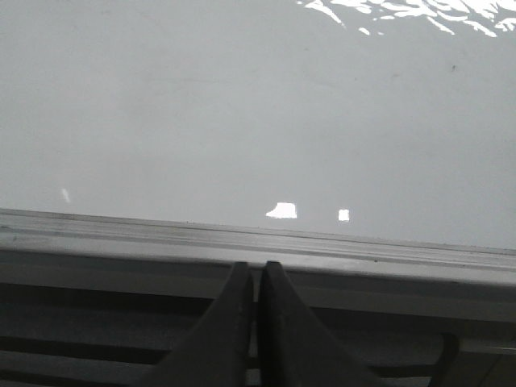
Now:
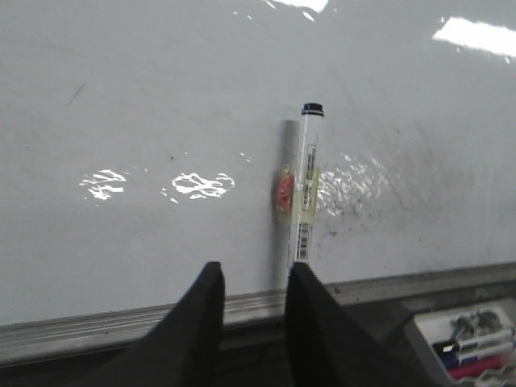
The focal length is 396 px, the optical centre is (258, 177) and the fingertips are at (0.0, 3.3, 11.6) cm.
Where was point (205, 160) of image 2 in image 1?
[495, 73]
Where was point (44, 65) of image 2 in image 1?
out of view
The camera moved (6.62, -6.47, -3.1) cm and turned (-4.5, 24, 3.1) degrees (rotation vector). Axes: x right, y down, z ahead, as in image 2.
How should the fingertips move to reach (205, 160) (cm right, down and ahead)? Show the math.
Match in image 1: (495, 73)
Lens distortion: small
Corrected for the turn = (495, 73) rotated by (4.5, -24, -3.1) degrees = (303, 48)
Shift in y = 48 - 160 = -112 px
Pixels from centre = 48 - 177 = -129 px
Depth = (focal length * move down - pixels from centre * move ahead) / shift = (396 * (-6.47) - (-129) * (-3.1)) / (-112) = (-2562.12 - 399.9) / (-112) = -2962.02 / (-112) = 26.4 cm
Right of the camera = (x - centre x) * depth / focal length = (205 - 258) * 26.4 / 396 = -3.5 cm
Down from the camera = (y - centre y) * depth / focal length = (160 - 177) * 26.4 / 396 = -1.1 cm
From the fingertips = (right, down, depth) - fingertips = (-3.5, -1.1, 26.4) - (0.0, 3.3, 11.6) = (-3.5, -4.4, 14.8) cm
Between the fingers? no
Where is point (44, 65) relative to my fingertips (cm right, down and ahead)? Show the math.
Match in image 1: out of view, so can't triangulate
Estimated depth ~ 21.9 cm
Right of the camera ~ -11.7 cm
Down from the camera ~ -6.1 cm
From the fingertips = (right, down, depth) - fingertips = (-11.7, -6.1, 21.9) - (0.0, 3.3, 11.6) = (-11.7, -9.4, 10.3) cm
Between the fingers? no
